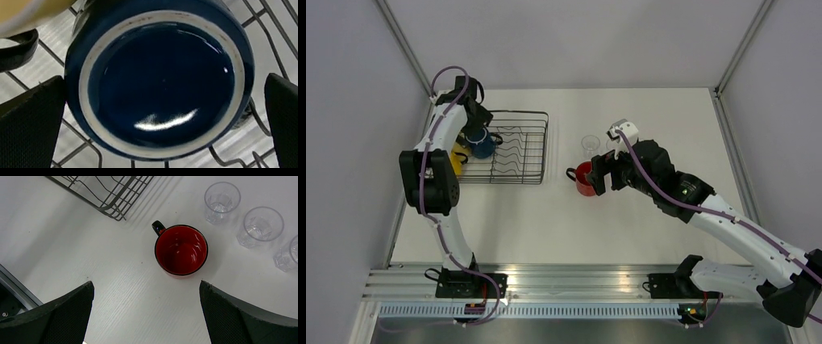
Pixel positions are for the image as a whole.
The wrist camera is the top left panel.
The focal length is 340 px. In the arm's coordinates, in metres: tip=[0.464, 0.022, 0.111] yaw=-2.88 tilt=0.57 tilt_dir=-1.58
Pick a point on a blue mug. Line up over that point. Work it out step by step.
Blue mug: at (161, 77)
Going straight down, the gripper lands at: (161, 81)
Error right in the picture ≈ -0.002 m
Error up in the picture ≈ 0.006 m
Picture right, in the arm's axes = (cos(yaw), sin(yaw)) = (cos(-2.88), sin(-2.88)) = (-0.966, -0.259)
Picture up, in the arm's axes = (-sin(yaw), cos(yaw)) = (0.259, -0.966)
Move = error right × picture right + error up × picture up = -0.002 × (-0.966, -0.259) + 0.006 × (0.259, -0.966) = (0.003, -0.005) m
Target = tip + move = (0.464, 0.022) + (0.003, -0.005) = (0.467, 0.017) m
Distance to move = √(0.003² + (-0.005)²) = 0.006 m
Lined up to begin with (within 0.02 m)? 0.006 < 0.02, so yes
